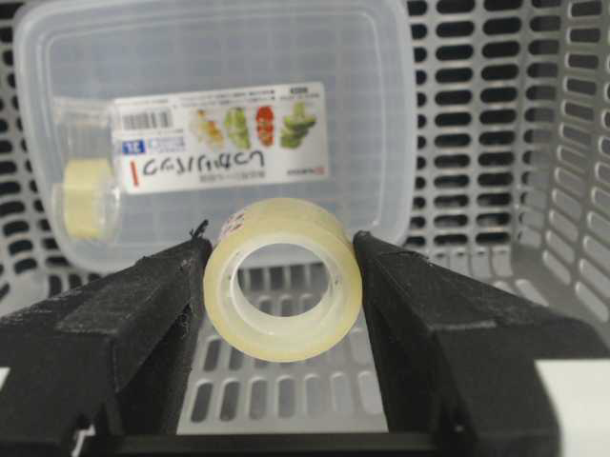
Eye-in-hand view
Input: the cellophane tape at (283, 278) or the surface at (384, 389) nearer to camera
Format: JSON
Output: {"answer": "surface at (384, 389)"}
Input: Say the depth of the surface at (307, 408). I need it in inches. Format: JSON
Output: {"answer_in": 12.7}
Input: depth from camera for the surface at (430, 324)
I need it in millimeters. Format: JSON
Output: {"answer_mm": 96}
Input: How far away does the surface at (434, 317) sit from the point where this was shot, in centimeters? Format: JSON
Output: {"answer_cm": 9.9}
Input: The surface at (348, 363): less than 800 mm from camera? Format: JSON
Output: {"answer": true}
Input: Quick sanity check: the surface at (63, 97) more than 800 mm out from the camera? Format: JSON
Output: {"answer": false}
